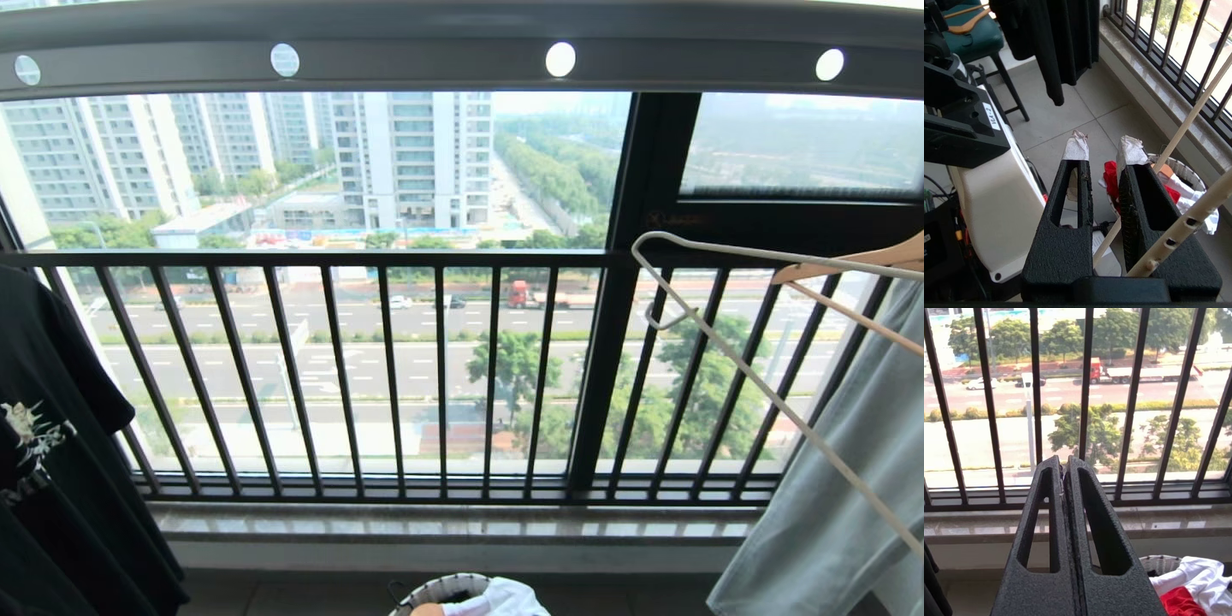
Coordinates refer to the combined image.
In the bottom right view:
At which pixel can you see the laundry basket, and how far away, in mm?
(1162,561), 1007 mm

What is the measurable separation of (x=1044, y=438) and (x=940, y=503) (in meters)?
0.413

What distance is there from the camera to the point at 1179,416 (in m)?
1.029

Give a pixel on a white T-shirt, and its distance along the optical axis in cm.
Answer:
[1205,582], 92.2 cm

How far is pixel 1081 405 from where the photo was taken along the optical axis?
97.2 cm

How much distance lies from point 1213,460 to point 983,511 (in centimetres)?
77.6

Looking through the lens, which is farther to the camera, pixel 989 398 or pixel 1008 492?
pixel 1008 492

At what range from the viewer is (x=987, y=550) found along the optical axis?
1.158 meters

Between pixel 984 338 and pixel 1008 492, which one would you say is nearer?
pixel 984 338

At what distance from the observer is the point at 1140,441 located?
43.46 inches

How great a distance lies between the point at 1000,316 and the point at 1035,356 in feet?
0.397

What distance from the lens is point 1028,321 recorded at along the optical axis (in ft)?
2.720

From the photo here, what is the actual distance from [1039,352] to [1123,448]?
372mm

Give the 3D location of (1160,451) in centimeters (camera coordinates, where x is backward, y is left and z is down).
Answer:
(-113.5, -24.4, -3.1)

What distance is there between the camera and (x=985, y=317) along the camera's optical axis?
0.812 m

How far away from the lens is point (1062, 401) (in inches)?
38.51

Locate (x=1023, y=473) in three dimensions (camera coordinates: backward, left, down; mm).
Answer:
(-1133, 180, 35)

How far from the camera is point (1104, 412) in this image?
1.020 metres
